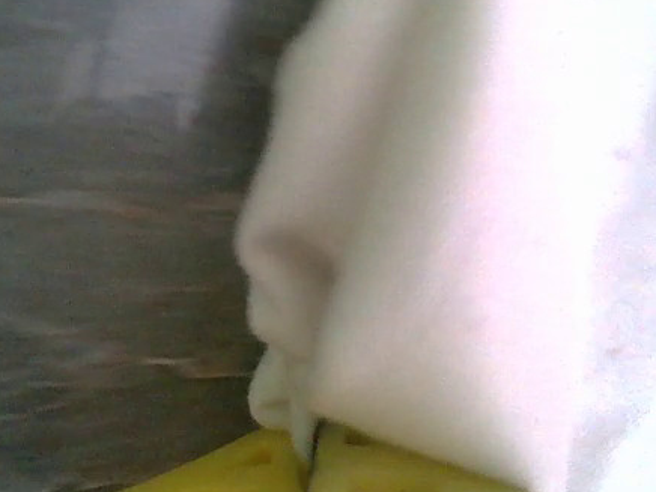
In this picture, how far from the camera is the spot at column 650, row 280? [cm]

about 12.0 cm

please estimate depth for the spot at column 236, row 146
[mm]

about 73 mm

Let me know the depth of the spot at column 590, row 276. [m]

about 0.108 m

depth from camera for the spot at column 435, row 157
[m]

about 0.076 m

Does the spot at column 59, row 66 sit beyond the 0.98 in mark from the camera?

yes

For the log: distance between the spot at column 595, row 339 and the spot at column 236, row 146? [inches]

about 3.3 in

